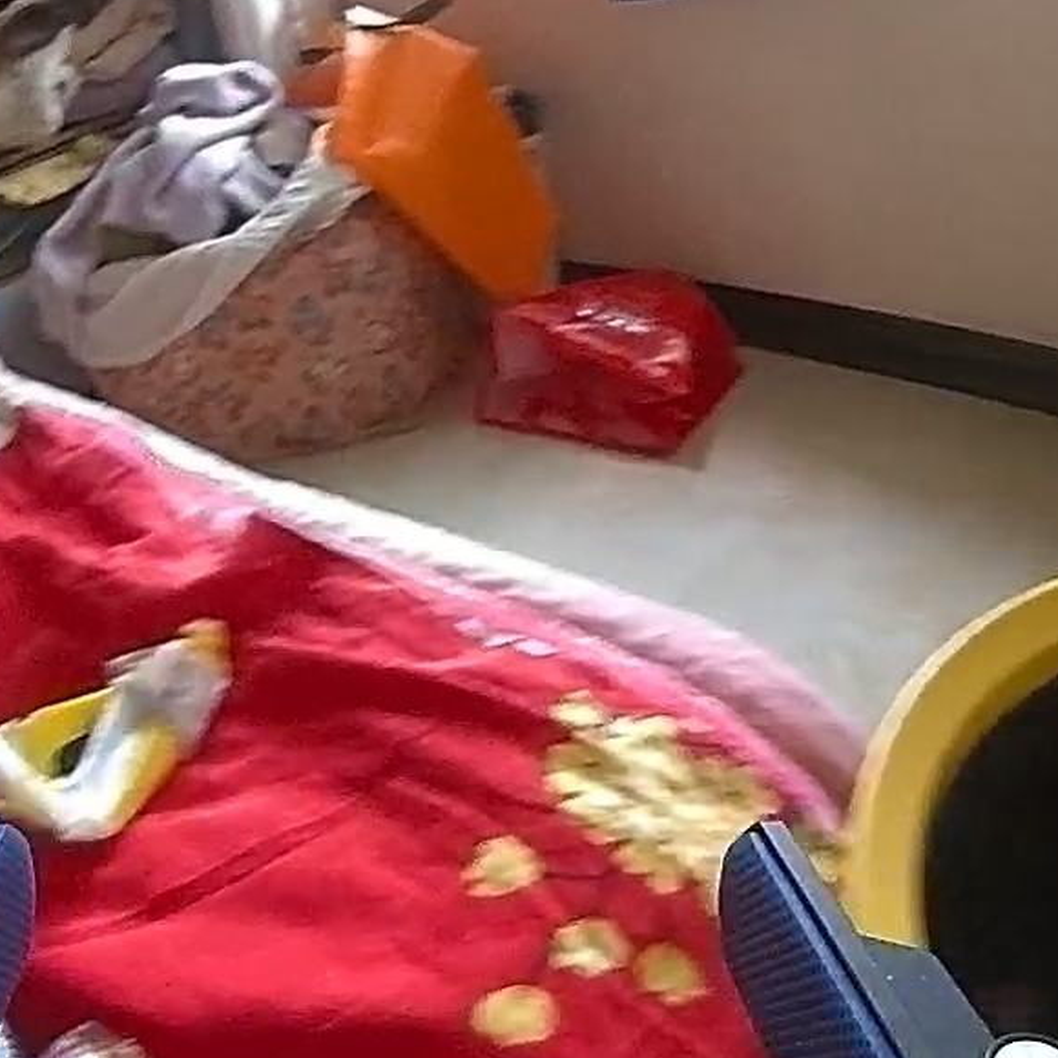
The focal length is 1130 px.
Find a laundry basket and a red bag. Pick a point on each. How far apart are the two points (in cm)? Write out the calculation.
Laundry basket: at (278, 305), depth ~ 146.8 cm
Red bag: at (606, 360), depth ~ 144.9 cm
Offset in the image plane ~ 44.1 cm
Depth offset = 146.8 - 144.9 = 1.9 cm
Straight-line distance = sqrt(offset in the image plane**2 + depth offset**2) = sqrt(44.1**2 + 1.9**2) = 44.1 cm
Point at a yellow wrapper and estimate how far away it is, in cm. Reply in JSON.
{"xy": [104, 743], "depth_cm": 33.5}
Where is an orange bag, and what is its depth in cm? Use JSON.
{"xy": [442, 159], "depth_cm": 146.1}
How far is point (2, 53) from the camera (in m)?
1.591
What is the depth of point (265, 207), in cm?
146.7
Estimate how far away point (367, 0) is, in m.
1.765
